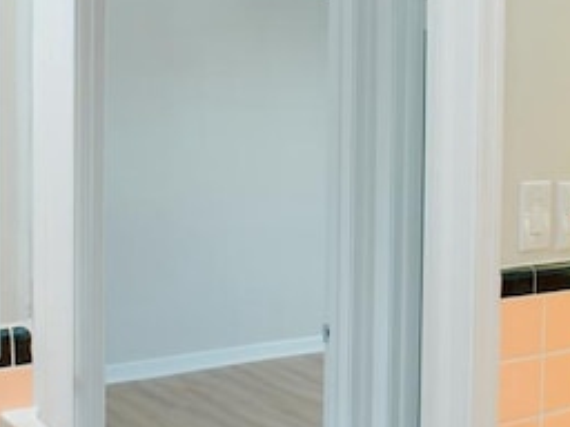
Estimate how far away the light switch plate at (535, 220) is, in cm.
177.8
